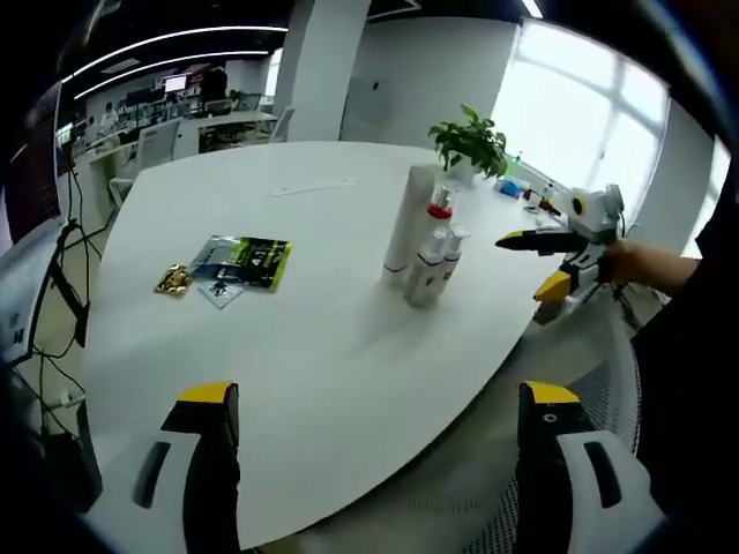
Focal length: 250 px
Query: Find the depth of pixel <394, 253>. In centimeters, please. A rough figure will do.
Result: 34 centimeters.
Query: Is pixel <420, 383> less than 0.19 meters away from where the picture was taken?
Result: No.
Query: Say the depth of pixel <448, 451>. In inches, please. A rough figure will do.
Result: 8 inches.
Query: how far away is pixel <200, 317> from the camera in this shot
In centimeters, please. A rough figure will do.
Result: 26 centimeters.
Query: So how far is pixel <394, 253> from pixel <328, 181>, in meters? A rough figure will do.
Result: 0.44 meters.
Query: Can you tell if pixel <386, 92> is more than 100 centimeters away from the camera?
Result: Yes.
